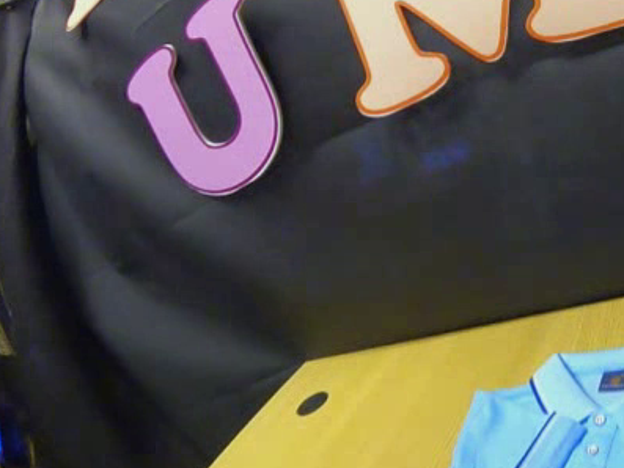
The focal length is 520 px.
* **farther one between pixel (426, 278) and pixel (194, 272):** Pixel (194, 272)
* **camera-nearest of pixel (184, 192) and pixel (217, 368):** Pixel (184, 192)
* **3D distance between pixel (194, 272) and pixel (426, 278):** 0.39 metres
* **sensor-to-pixel (239, 382) distance:** 0.84 metres
* **farther from camera (pixel (473, 62) vs pixel (327, 346)):** Pixel (327, 346)
* **pixel (473, 62) → pixel (327, 346) length:** 0.49 metres
